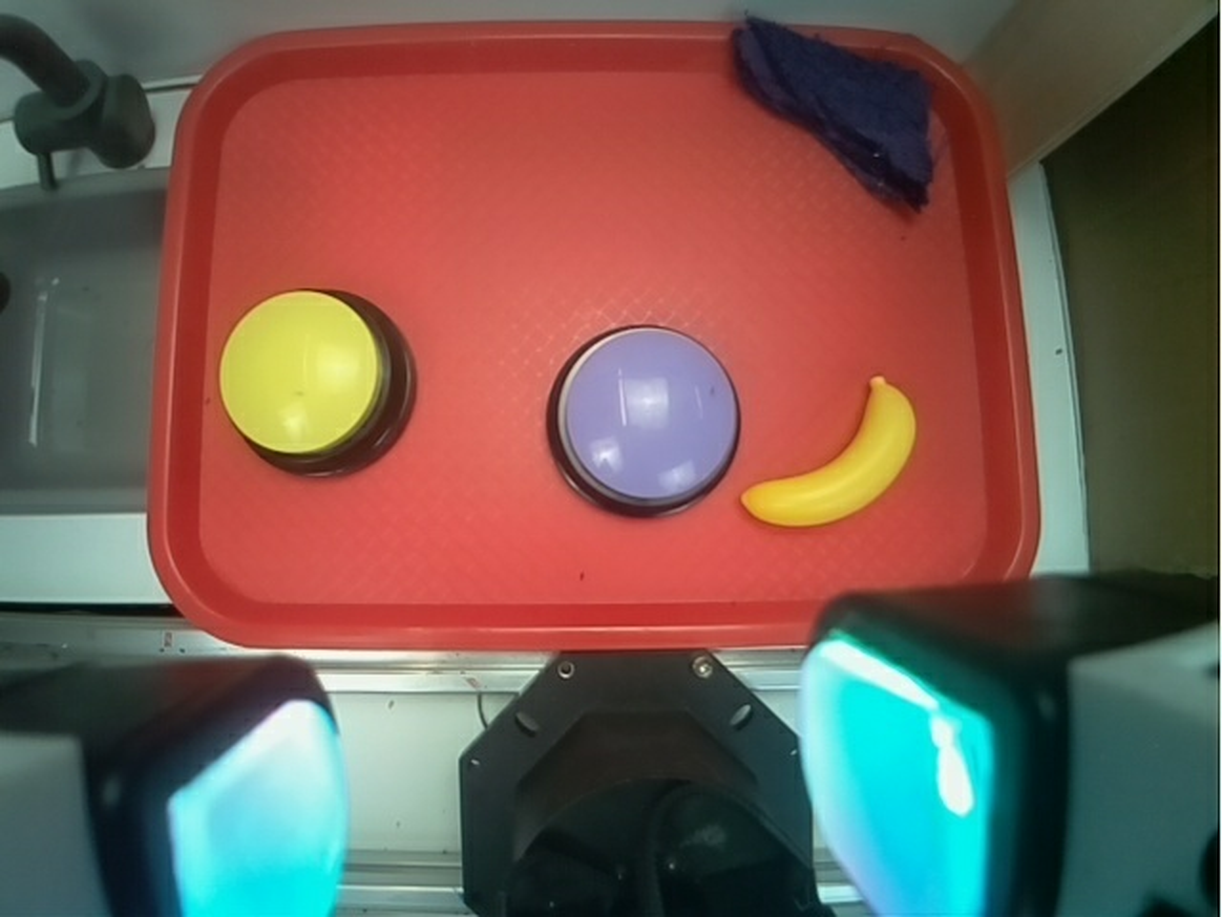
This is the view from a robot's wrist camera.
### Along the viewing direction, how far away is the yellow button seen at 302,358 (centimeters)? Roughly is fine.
~26 cm

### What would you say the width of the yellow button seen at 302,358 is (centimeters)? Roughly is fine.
~7 cm

